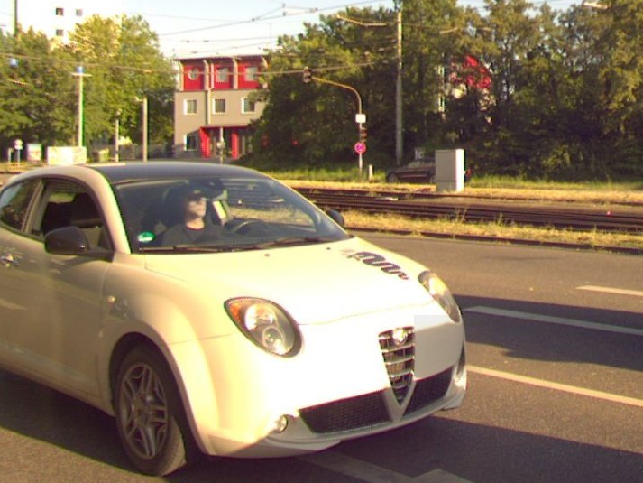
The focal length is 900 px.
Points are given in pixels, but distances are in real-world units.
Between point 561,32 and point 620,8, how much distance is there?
11.4 meters

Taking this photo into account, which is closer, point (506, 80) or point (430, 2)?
point (506, 80)

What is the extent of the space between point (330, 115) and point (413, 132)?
6.84 metres

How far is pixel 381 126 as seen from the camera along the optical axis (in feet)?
216

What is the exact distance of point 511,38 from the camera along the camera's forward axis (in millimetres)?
53995

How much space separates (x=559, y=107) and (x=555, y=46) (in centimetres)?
655

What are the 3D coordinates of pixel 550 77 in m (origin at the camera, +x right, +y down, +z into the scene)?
(14.62, -10.13, 55.87)

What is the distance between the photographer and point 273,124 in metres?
72.6

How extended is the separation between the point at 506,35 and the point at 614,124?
38.6 feet

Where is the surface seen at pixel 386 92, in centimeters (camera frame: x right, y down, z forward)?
(455, -1010, 6299)

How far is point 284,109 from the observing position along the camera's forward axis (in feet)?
247

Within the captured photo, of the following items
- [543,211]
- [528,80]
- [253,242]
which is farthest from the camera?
[528,80]

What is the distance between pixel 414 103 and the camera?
62.4 m

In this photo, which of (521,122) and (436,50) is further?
(436,50)

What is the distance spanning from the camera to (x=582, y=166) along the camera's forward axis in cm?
4776

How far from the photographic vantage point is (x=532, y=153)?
51.4 meters

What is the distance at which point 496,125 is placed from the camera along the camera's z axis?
197 ft

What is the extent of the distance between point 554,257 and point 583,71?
4583 centimetres

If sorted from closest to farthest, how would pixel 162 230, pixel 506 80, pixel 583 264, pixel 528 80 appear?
pixel 162 230 → pixel 583 264 → pixel 506 80 → pixel 528 80

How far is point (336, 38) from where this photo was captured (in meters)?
68.8

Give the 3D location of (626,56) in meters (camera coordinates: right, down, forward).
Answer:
(16.68, -9.79, 46.93)

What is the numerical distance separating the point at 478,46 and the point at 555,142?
294 inches

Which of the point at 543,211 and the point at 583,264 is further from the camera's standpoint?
the point at 543,211
